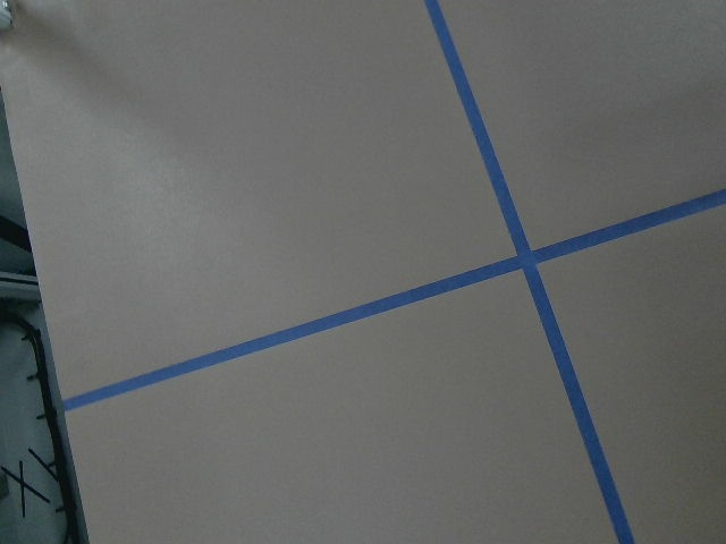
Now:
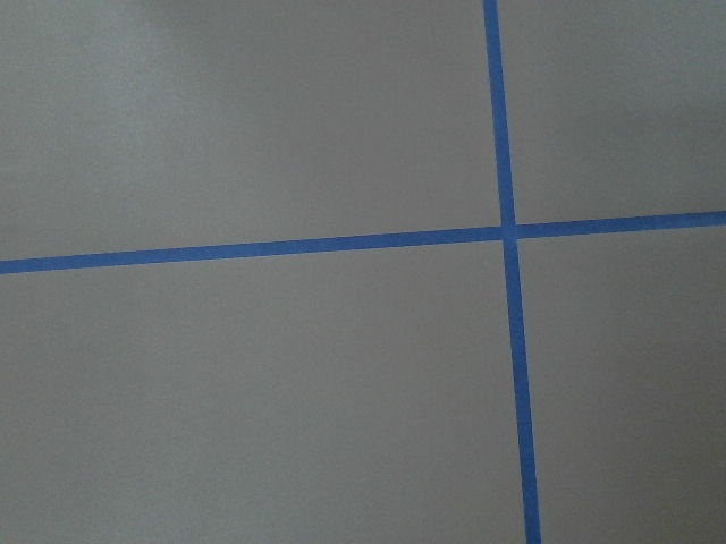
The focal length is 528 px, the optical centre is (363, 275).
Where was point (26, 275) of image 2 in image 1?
[101, 404]
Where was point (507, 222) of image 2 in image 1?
[522, 250]
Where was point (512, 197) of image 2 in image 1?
[520, 226]
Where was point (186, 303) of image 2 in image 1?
[245, 396]
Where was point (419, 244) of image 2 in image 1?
[444, 291]
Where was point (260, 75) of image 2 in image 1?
[264, 175]
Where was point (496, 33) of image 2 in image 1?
[466, 81]
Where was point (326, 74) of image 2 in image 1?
[321, 159]
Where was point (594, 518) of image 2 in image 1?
[688, 521]
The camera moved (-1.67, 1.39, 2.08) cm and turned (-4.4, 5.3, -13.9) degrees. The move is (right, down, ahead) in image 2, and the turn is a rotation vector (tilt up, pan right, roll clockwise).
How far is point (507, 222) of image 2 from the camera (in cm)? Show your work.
Same point in image 1: (522, 250)
Lens distortion: small
With the camera's turn undone = (522, 250) rotated by (4.4, -5.3, 13.9) degrees = (477, 243)
Disparity in x = 477 - 507 = -30 px
Pixels from centre = 477 - 363 = 114 px
Depth = (focal length · move right - pixels from centre · move ahead) / disparity = (528 · (-1.67) - 114 · 2.08) / (-30) = (-881.76 - 237.12) / (-30) = -1118.88 / (-30) = 37.3 cm
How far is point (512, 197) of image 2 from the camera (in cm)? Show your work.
Same point in image 1: (520, 226)
Lens distortion: small
With the camera's turn undone = (520, 226) rotated by (4.4, -5.3, 13.9) degrees = (481, 220)
Disparity in x = 481 - 512 = -31 px
Pixels from centre = 481 - 363 = 118 px
Depth = (focal length · move right - pixels from centre · move ahead) / disparity = (528 · (-1.67) - 118 · 2.08) / (-31) = (-881.76 - 245.44) / (-31) = -1127.2 / (-31) = 36.4 cm
